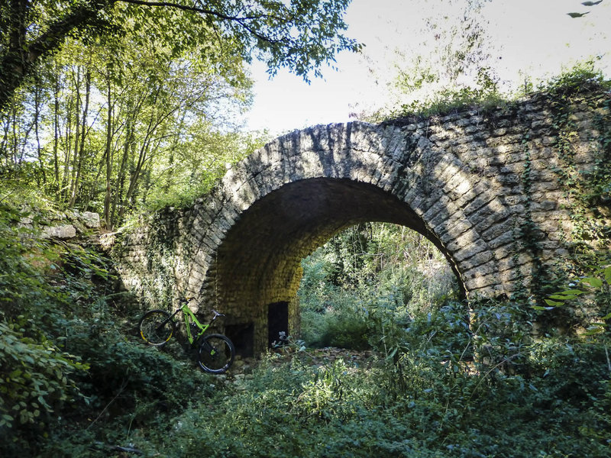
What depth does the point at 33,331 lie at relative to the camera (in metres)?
3.63

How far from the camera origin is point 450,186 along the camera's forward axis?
4555 mm

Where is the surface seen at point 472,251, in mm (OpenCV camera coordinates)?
(1942, 262, 4293)

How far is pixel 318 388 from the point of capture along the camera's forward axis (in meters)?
3.79

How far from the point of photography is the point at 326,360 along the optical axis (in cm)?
530

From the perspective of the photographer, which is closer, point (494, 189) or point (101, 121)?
point (494, 189)

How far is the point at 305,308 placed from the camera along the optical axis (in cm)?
1269

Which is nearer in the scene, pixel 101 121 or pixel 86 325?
pixel 86 325

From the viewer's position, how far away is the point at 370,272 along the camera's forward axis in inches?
484

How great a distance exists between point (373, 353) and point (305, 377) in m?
0.85

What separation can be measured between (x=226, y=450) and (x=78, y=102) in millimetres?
11047

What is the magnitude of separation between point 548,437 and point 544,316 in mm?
1707

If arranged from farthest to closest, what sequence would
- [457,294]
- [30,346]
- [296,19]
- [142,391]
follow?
[457,294] → [296,19] → [142,391] → [30,346]

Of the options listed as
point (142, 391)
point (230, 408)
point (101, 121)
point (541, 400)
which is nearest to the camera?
point (541, 400)

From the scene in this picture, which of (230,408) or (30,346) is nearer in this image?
(30,346)

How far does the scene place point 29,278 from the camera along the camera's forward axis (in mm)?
3156

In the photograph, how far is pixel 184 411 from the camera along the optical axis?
4.47 meters

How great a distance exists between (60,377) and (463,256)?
13.1ft

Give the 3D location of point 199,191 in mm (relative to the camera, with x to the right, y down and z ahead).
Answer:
(-1977, -707, 6895)

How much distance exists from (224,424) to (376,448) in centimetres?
144

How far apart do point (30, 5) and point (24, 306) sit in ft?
14.6

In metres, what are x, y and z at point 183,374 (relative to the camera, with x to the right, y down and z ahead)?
(-1.77, 2.11, 5.36)

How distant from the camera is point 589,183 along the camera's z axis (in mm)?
3979
